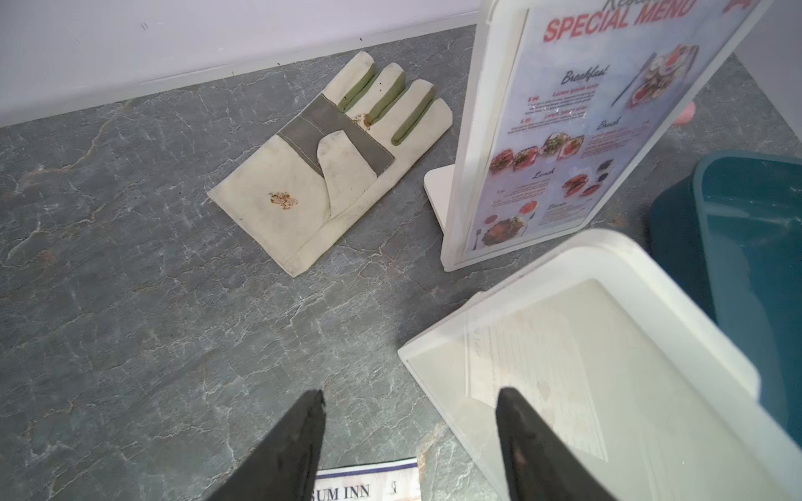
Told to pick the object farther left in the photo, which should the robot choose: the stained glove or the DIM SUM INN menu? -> the stained glove
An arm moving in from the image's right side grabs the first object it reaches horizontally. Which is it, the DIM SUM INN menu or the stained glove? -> the DIM SUM INN menu
